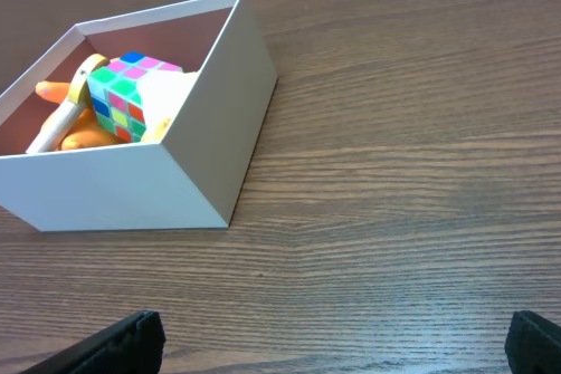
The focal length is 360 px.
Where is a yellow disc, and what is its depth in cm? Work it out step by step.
Position in the image: (78, 94)
Edges: (74, 103), (98, 54)
Size in the image = √((98 - 74)² + (103 - 54)²) = 55 px
Actual size ≈ 4.5 cm
Depth = focal length × actual size / size in the image = 360 × 4.5 / 55 = 29.5 cm
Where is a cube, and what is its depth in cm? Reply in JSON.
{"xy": [113, 79], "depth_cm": 28.4}
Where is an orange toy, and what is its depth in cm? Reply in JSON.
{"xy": [88, 135], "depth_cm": 30.1}
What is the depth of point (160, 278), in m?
0.261
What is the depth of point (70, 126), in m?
0.297
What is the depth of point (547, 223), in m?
0.220
